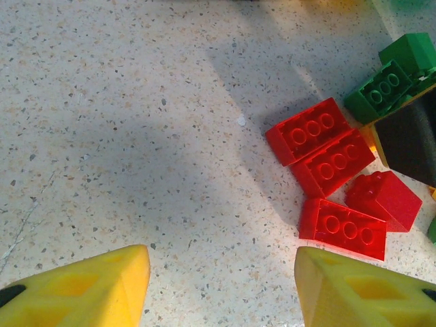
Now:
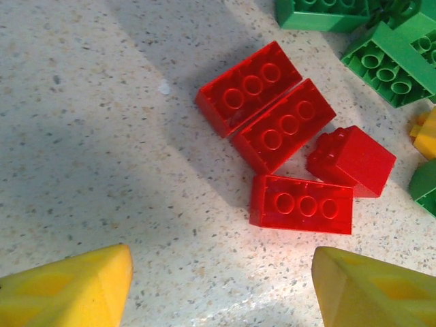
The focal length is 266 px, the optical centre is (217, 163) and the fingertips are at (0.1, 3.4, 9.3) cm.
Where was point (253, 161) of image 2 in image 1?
[309, 187]
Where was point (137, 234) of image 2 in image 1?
[209, 234]
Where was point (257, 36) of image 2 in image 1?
[313, 92]
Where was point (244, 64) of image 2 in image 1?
[308, 111]
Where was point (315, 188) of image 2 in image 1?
[356, 217]
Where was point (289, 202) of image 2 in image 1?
[335, 224]
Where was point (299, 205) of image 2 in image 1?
[343, 228]
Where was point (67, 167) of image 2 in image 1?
[162, 170]
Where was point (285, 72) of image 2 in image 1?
[337, 122]
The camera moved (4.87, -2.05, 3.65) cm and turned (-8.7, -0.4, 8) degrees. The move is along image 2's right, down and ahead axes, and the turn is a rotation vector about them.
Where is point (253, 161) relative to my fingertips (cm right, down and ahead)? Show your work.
Match in image 1: (309, 187)
Lens distortion: small
With the camera's turn undone = (309, 187) rotated by (8.7, 0.4, -8) degrees = (311, 133)
Disparity in x = 311 − 253 = 58 px
Pixels from centre = 311 − 217 = 94 px
Depth = (focal length × move right − pixels from centre × move ahead) ÷ disparity = (266 × 4.87 − 94 × 3.65) ÷ 58 = (1295.42 − 343.1) ÷ 58 = 952.32 ÷ 58 = 16.4 cm
Right of the camera = (x − centre x) × depth ÷ focal length = (253 − 217) × 16.4 ÷ 266 = 2.2 cm
Down from the camera = (y − centre y) × depth ÷ focal length = (161 − 163) × 16.4 ÷ 266 = -0.1 cm
Offset = (right, down, depth) − fingertips = (2.2, -0.1, 16.4) − (0.1, 3.4, 9.3) = (2.1, -3.5, 7.1) cm
Would closing now pinch that exact spot? no
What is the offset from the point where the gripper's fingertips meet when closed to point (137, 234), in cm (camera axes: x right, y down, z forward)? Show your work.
Match in image 1: (209, 234)
Lens distortion: small
With the camera's turn undone = (209, 234) rotated by (8.7, 0.4, -8) degrees = (218, 193)
Disparity in x = 218 − 137 = 81 px
Pixels from centre = 218 − 217 = 1 px
Depth = (focal length × move right − pixels from centre × move ahead) ÷ disparity = (266 × 4.87 − 1 × 3.65) ÷ 81 = (1295.42 − 3.65) ÷ 81 = 1291.77 ÷ 81 = 15.9 cm
Right of the camera = (x − centre x) × depth ÷ focal length = (137 − 217) × 15.9 ÷ 266 = -4.8 cm
Down from the camera = (y − centre y) × depth ÷ focal length = (234 − 163) × 15.9 ÷ 266 = 4.2 cm
Offset = (right, down, depth) − fingertips = (-4.8, 4.2, 15.9) − (0.1, 3.4, 9.3) = (-4.9, 0.8, 6.6) cm
Would closing now pinch that exact spot? no
